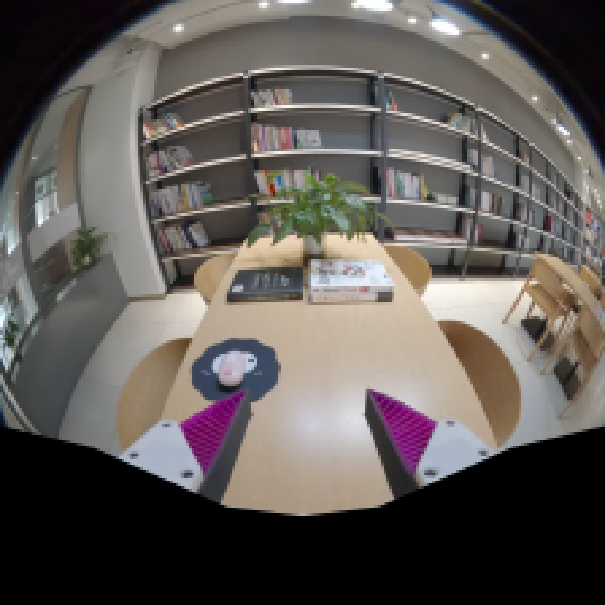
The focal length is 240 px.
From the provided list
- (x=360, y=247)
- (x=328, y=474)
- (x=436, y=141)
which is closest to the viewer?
(x=328, y=474)

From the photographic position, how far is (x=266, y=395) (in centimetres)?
46.2

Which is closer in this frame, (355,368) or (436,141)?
(355,368)

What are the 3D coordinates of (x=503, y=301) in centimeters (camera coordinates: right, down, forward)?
(227.4, -0.7, 193.0)

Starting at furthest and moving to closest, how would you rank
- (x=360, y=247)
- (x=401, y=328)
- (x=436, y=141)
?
(x=436, y=141) → (x=360, y=247) → (x=401, y=328)

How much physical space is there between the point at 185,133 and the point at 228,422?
2576 millimetres

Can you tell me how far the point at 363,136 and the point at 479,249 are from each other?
175.1 centimetres

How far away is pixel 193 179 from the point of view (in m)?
1.983

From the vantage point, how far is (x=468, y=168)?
160.5 cm

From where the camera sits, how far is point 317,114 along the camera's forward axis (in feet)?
5.408

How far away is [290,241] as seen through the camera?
3.901ft

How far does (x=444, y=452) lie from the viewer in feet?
0.226

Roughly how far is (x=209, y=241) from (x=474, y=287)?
299.9 cm

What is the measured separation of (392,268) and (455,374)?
543mm

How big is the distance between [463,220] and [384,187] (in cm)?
117.1

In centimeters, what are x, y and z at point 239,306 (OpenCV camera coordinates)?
(-20.4, 1.5, 73.6)

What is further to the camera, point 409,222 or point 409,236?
point 409,222

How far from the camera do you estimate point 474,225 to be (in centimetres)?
188.1

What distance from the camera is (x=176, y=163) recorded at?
5.548 ft

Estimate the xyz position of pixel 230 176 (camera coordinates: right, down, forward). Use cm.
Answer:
(-70.5, -122.2, 200.7)

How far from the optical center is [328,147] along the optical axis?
1.833m

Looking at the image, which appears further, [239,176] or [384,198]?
[239,176]

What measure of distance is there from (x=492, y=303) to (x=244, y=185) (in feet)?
9.390
